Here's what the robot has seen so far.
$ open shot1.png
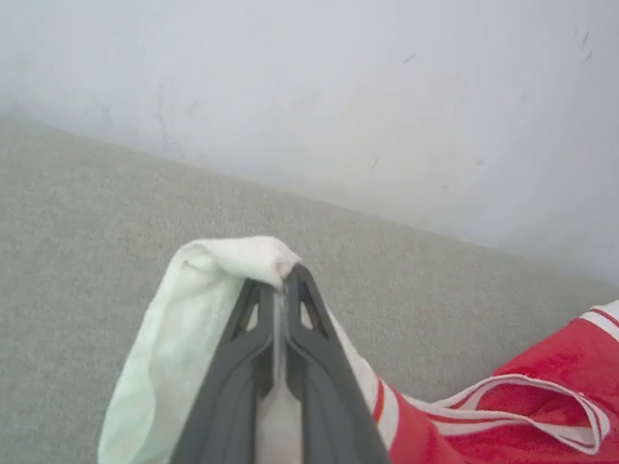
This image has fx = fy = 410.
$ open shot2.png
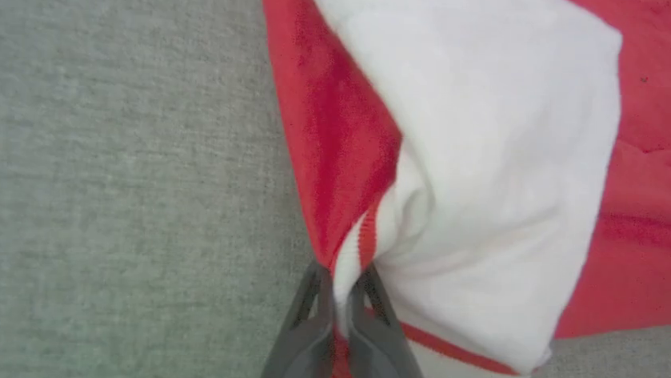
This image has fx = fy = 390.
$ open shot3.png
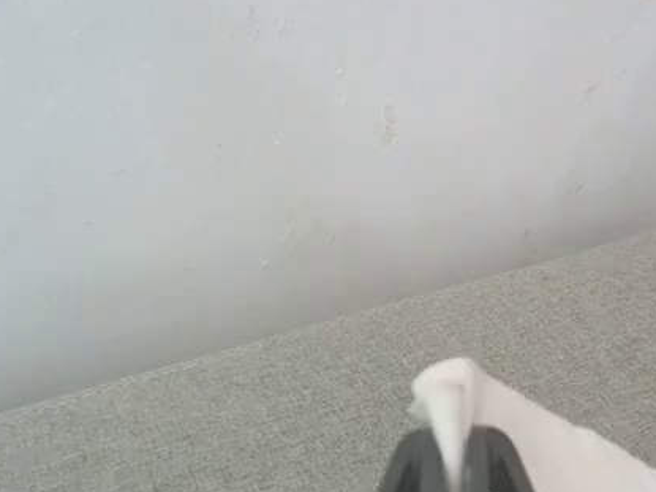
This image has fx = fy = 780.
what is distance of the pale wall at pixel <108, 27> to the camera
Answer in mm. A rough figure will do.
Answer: about 275 millimeters
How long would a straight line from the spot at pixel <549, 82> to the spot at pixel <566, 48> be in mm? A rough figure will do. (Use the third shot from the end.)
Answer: about 38 millimeters
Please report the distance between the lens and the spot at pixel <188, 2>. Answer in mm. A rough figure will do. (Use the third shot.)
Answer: about 275 millimeters
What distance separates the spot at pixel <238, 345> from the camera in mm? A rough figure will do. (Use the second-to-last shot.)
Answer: about 101 millimeters
